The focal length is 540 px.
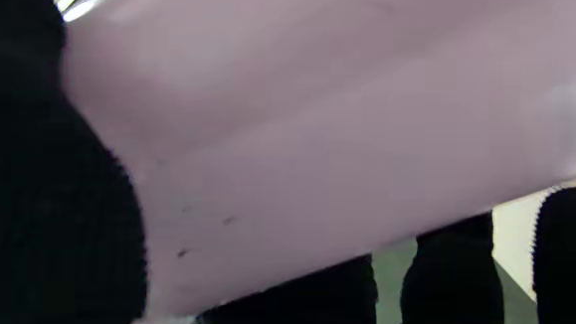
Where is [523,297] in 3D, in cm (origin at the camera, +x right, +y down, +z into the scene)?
(22.8, 13.0, 52.4)

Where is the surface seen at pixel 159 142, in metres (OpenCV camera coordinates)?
(-0.019, -0.003, 0.082)

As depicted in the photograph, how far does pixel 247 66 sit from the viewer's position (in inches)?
2.88

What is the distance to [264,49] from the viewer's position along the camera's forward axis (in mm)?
72

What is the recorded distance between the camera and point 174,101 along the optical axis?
0.08 metres

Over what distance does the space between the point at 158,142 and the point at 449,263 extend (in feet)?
0.27

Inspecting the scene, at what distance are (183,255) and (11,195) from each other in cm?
3.8

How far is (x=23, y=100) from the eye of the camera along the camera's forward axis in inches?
2.60

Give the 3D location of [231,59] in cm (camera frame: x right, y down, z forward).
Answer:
(-0.8, -1.4, 7.4)

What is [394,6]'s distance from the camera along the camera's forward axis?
65 millimetres

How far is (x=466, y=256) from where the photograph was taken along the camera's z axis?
0.14 metres

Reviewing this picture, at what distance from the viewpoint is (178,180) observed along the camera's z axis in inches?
3.32

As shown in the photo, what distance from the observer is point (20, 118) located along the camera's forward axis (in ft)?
0.21

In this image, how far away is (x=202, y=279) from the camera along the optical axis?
0.318ft
